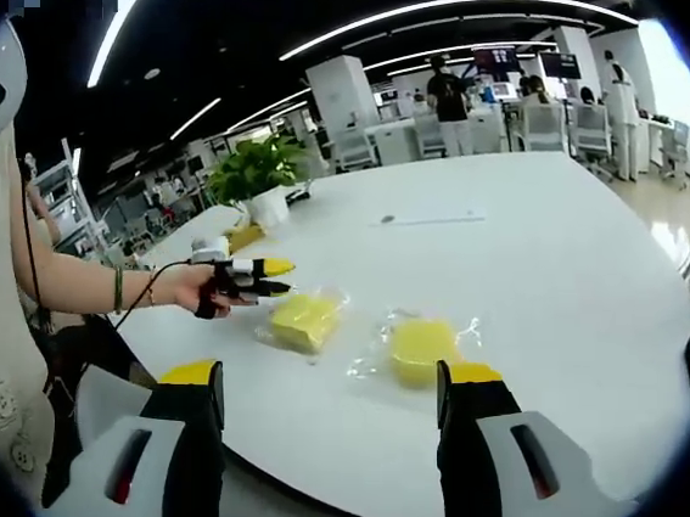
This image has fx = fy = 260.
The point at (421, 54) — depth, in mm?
4582
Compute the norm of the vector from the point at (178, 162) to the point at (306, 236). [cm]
626.1
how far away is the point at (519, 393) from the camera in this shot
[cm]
20.2
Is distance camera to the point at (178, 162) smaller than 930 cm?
Yes
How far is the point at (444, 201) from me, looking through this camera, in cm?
65.4
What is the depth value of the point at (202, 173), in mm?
5118
